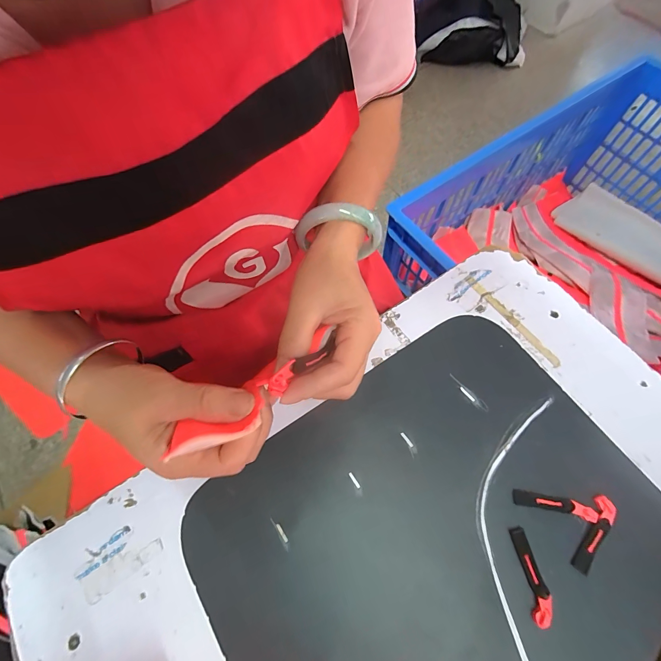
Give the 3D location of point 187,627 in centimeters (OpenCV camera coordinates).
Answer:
(-11.6, 24.1, 27.2)

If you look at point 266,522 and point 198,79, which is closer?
point 198,79

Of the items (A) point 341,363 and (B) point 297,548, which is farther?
(B) point 297,548

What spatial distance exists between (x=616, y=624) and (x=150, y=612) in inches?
14.77

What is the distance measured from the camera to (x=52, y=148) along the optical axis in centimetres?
15.7

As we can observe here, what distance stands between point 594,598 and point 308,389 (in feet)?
0.982

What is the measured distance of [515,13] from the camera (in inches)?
62.35

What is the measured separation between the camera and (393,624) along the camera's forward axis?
27.1cm

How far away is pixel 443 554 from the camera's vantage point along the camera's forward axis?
0.949 ft

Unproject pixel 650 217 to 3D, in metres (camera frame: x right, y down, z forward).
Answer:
(0.857, -0.301, 0.897)

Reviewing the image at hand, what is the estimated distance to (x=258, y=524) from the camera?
0.988 feet

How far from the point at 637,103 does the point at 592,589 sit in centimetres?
107.1

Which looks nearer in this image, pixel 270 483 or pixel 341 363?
pixel 341 363

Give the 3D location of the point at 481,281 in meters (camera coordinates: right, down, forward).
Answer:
(0.176, -0.057, 0.393)

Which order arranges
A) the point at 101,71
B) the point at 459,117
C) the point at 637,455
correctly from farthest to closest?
the point at 459,117
the point at 637,455
the point at 101,71

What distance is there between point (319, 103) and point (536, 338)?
308mm

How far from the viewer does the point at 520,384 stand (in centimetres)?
34.2

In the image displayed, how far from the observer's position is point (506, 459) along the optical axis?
31.7 centimetres

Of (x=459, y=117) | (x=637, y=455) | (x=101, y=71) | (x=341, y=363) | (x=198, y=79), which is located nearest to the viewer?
(x=101, y=71)

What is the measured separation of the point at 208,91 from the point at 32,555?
39.3 centimetres

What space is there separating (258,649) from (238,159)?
0.364 meters

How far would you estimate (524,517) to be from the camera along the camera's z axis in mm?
296

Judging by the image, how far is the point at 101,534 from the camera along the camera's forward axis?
0.297 metres
